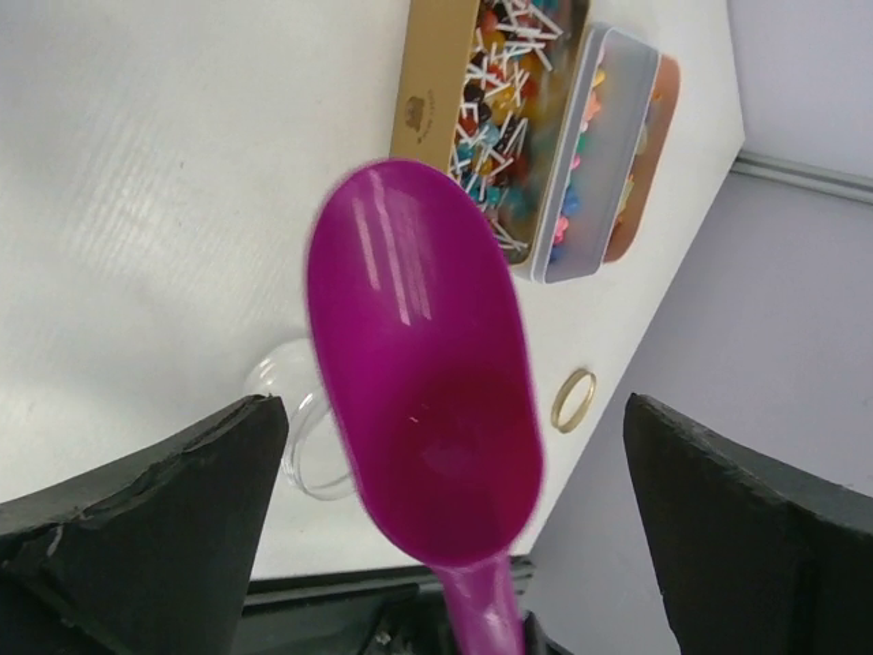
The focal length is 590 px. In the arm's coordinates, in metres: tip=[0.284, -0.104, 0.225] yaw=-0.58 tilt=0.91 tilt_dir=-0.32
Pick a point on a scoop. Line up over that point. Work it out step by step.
Scoop: at (413, 317)
Where the gripper would land: (384, 367)
Offset right in the picture ~ 0.010 m
Offset up in the picture ~ 0.012 m
Picture right, in the arm's axes = (cos(yaw), sin(yaw)) = (cos(-0.58), sin(-0.58)) = (0.836, -0.548)
Picture up, in the arm's axes = (-sin(yaw), cos(yaw)) = (0.548, 0.836)
Move = offset right * picture right + offset up * picture up = 0.010 * (0.836, -0.548) + 0.012 * (0.548, 0.836) = (0.015, 0.005) m
Target = tip + move = (0.284, -0.104) + (0.015, 0.005) = (0.299, -0.099) m
Distance to move = sqrt(0.015**2 + 0.005**2) = 0.016 m
Lined up to begin with (within 0.02 m)? 0.016 < 0.02, so yes
